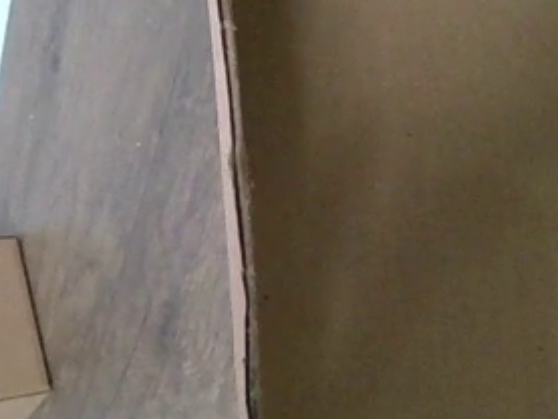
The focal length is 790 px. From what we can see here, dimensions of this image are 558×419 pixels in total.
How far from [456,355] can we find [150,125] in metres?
0.268

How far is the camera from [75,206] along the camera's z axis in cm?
45.6

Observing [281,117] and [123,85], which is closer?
[281,117]

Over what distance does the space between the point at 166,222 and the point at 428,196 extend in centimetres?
25.0

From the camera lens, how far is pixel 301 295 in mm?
128

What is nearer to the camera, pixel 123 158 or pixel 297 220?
pixel 297 220

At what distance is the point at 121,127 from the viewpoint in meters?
0.402

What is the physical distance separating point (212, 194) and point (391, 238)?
0.210m

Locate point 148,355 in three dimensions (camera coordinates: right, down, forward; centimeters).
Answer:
(-6.5, 7.3, 39.1)

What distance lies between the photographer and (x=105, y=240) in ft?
1.393

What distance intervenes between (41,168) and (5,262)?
0.072 metres

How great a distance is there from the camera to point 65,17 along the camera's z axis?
1.498 feet

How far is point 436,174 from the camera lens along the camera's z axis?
13.3 cm

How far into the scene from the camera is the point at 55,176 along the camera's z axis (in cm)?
48.1

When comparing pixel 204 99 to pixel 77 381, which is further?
pixel 77 381

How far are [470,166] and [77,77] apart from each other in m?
0.349

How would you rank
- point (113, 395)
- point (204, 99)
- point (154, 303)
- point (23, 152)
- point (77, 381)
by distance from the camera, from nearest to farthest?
point (204, 99)
point (154, 303)
point (113, 395)
point (77, 381)
point (23, 152)

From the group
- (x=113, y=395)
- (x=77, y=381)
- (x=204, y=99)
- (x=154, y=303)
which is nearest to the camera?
(x=204, y=99)

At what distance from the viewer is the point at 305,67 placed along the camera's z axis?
5.01 inches

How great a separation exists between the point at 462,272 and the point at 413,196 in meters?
0.016

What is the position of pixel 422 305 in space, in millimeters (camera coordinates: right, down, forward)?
(24, 16, 133)

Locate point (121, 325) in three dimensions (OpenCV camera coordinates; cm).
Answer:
(-8.3, 6.1, 41.3)

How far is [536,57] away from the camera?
141 mm
